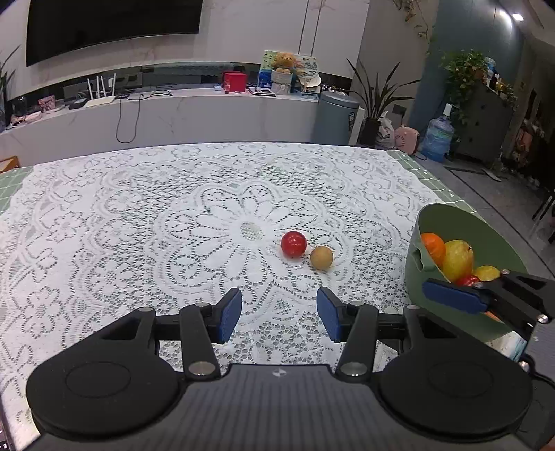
Question: Would you say the red fruit at (x=293, y=241) is wider than 70 millimeters?
Answer: no

Question: Does the potted plant at (x=376, y=99) or the dark green bowl at (x=451, y=223) sit farther from the camera?
Answer: the potted plant

Question: Tell me how far into the scene the red fruit at (x=293, y=241) sits, measured from the camera. (in millimetres)
Answer: 288 millimeters

